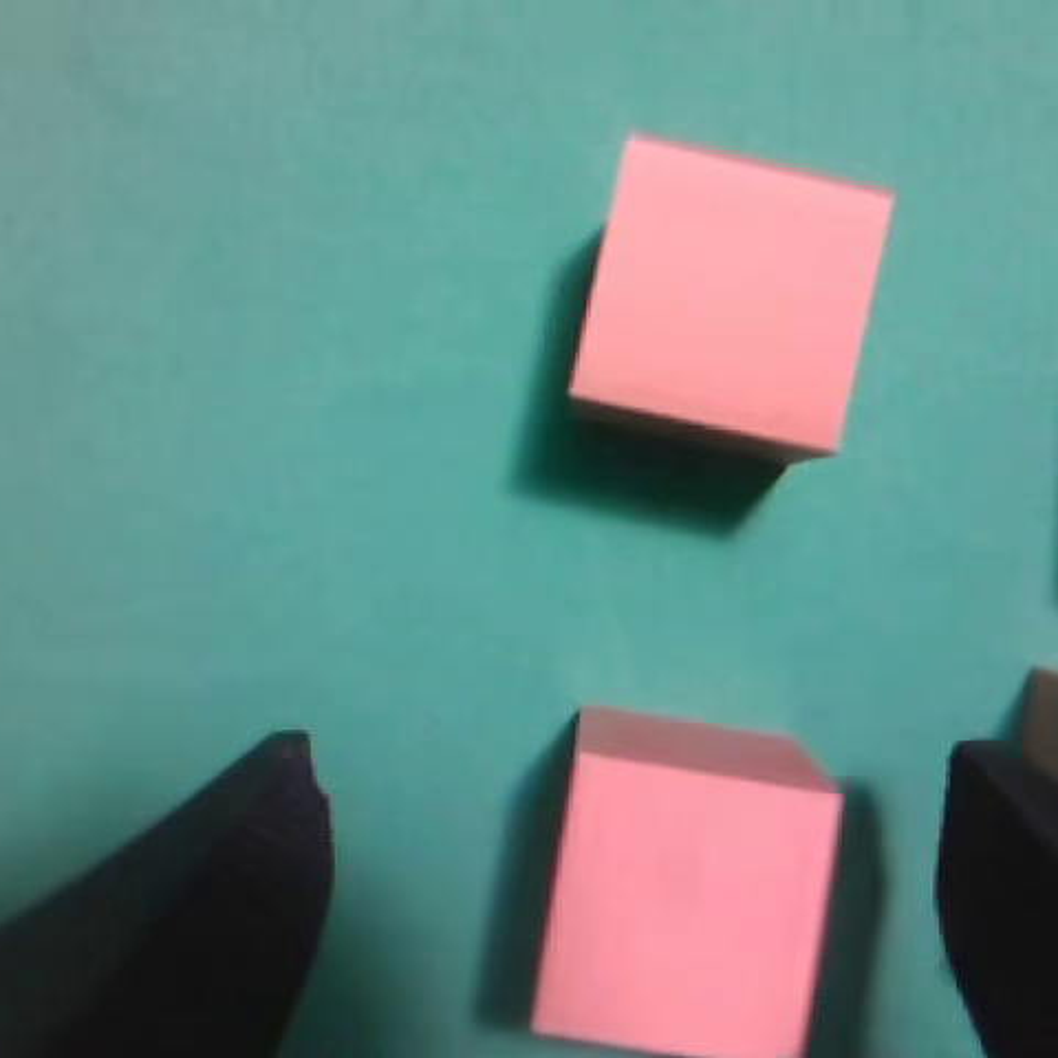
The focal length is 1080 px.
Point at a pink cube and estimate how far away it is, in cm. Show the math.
Location: (695, 865)
Opposite edges: (558, 869), (826, 912)
Size in the image = √((826 − 558)² + (912 − 869)²) = 271 px
True size ≈ 2.9 cm
Distance = focal length × true size / size in the image = 1080 × 2.9 / 271 = 11.6 cm
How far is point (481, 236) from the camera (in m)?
0.148
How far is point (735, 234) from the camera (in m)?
0.120
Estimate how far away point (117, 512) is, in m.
0.145
